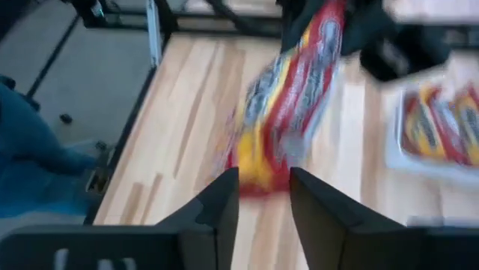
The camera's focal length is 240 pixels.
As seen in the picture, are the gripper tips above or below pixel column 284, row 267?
above

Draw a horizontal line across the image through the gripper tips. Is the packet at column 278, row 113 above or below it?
above

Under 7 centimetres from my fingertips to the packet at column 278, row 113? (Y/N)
Y

